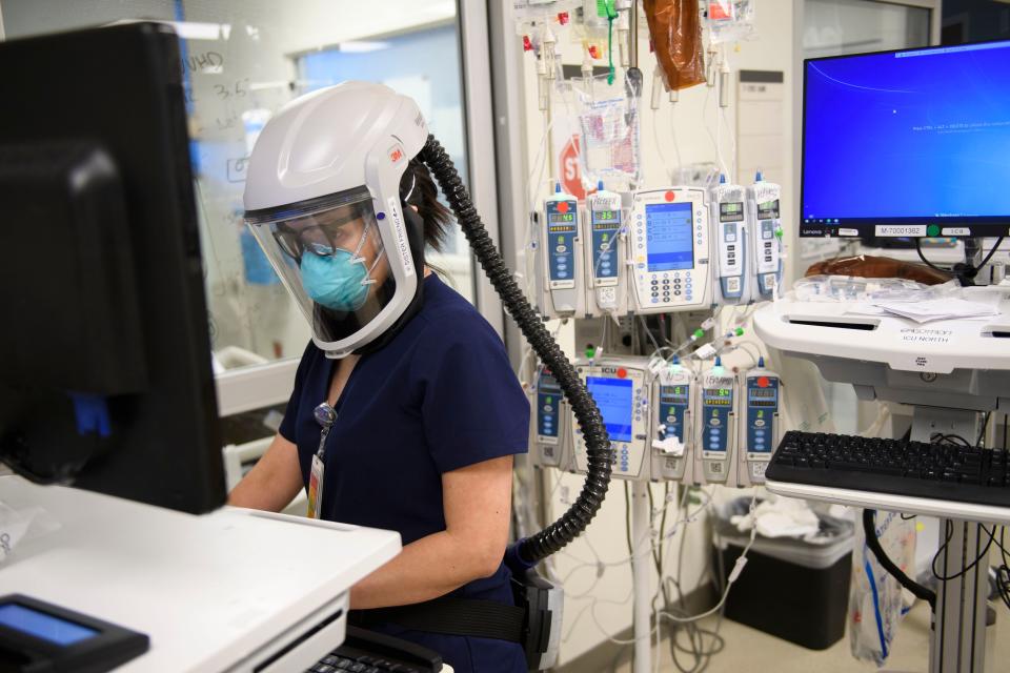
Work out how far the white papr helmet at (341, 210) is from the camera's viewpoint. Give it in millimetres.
1561 mm

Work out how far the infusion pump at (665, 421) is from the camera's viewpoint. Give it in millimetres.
2090 mm

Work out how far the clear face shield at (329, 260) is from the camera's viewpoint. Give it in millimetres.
1582 mm

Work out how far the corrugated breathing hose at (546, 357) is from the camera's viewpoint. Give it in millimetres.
1867 mm

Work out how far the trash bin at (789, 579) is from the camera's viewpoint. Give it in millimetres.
2775 mm

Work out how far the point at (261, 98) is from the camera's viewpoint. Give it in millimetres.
2182 mm

